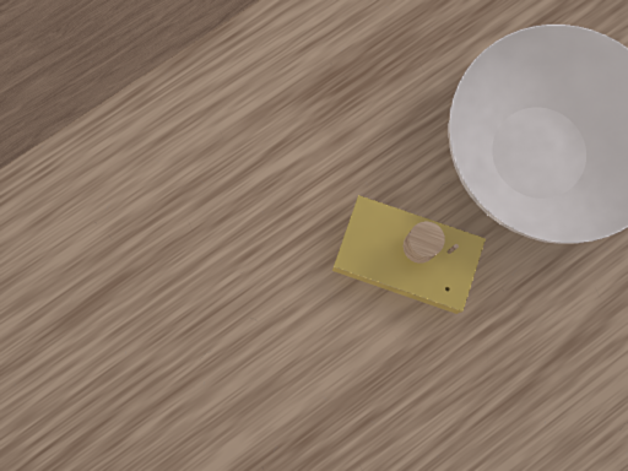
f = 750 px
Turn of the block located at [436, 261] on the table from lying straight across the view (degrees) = 19
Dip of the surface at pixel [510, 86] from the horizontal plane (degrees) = 37
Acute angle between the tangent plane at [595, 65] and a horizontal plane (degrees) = 54
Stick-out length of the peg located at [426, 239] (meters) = 0.041
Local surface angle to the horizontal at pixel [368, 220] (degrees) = 0
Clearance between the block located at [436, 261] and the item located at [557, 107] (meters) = 0.022
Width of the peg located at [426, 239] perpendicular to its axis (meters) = 0.033
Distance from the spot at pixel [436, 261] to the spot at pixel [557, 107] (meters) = 0.215
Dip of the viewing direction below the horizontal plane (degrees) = 80
